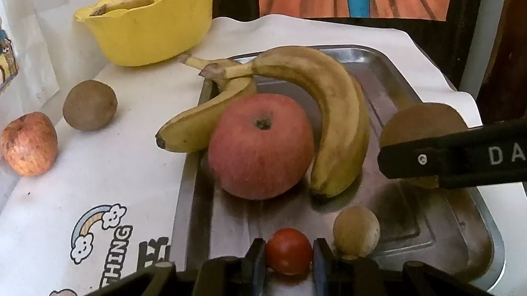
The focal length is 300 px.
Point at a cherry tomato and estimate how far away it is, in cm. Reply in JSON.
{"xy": [289, 250], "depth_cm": 14.5}
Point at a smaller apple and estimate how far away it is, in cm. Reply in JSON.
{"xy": [37, 131], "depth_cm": 19.9}
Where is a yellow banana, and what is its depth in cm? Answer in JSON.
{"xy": [188, 131], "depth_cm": 19.6}
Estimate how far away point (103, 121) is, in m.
0.259
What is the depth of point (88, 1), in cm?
32.6
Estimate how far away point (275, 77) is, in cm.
25.1
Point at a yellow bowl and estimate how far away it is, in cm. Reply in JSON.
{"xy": [150, 33], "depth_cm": 30.1}
